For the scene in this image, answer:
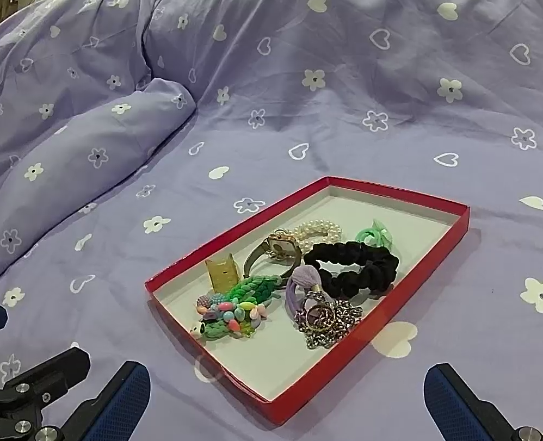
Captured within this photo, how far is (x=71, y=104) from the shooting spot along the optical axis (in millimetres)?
716

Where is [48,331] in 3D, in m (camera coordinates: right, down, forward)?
(-0.260, 0.118, 0.309)

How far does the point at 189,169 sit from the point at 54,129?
0.401 metres

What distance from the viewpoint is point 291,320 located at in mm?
268

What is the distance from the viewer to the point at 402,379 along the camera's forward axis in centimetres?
18.7

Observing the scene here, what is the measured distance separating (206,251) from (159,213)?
17.7cm

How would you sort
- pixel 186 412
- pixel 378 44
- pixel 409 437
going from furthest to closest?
pixel 378 44
pixel 186 412
pixel 409 437

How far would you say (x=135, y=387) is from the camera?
0.092m

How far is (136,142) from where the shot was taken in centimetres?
68.2

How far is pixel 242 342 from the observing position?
0.257 m

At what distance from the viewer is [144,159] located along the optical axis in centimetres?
71.3

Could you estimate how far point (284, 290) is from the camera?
305 millimetres

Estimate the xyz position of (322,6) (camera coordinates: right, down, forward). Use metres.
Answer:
(0.086, -0.392, 0.513)

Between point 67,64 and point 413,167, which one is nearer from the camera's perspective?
point 413,167

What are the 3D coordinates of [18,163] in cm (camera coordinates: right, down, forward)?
(-55.6, -14.7, 57.8)

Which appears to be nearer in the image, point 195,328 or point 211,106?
point 195,328

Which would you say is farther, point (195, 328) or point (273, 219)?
point (273, 219)

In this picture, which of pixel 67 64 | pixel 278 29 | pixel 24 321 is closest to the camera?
pixel 24 321

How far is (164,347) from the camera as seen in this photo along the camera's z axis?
0.878 feet

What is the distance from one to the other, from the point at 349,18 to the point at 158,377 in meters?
0.588

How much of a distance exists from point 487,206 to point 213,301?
314mm

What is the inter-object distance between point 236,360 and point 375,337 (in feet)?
0.353

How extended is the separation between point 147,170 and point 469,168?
61.1 centimetres
